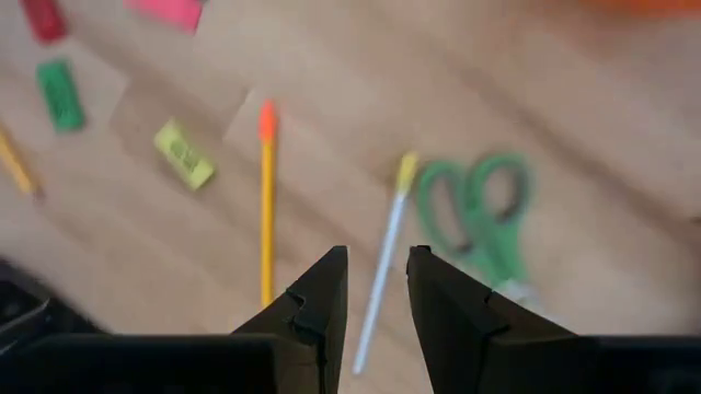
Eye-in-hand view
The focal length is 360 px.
the orange-tipped yellow pencil at pixel (x=266, y=197) depth (centimetres)	25.5
the pale pencil at pixel (x=386, y=257) depth from viewpoint (centimetres)	25.3
proximity winner pixel (x=426, y=261) vs pixel (x=563, y=205)	pixel (x=426, y=261)
Distance (the orange-tipped yellow pencil at pixel (x=266, y=197), the pale pencil at pixel (x=386, y=257)) (centimetres)	9.6
3D distance between pixel (x=360, y=62) and pixel (x=426, y=261) (centimetres)	17.6
pixel (x=360, y=62) vs pixel (x=123, y=243) closest	pixel (x=360, y=62)
pixel (x=542, y=55) depth estimate (centimetres)	21.9
pixel (x=184, y=93) camera depth (centimetres)	25.2
